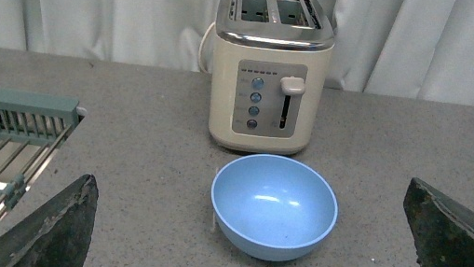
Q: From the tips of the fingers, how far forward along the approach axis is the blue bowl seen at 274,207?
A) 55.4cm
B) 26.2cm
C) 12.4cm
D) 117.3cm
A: B
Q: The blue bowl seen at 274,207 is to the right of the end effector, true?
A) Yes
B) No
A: A
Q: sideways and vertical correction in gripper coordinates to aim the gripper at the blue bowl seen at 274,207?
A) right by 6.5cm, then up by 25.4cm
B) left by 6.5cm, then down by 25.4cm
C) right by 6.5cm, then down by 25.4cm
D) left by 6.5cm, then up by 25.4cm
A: C
